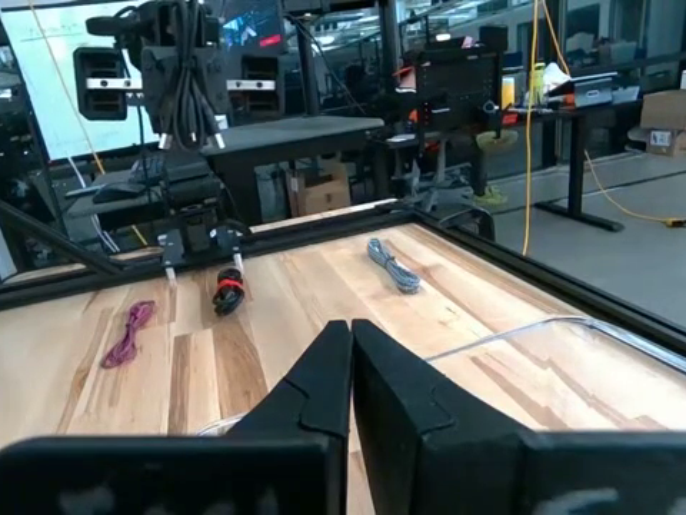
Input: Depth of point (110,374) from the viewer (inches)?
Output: 18.0in.
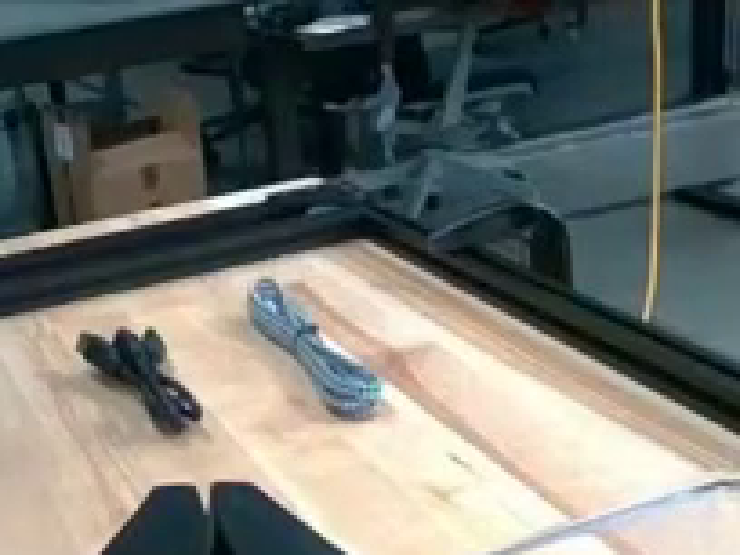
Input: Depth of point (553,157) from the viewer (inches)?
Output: 152.3in.
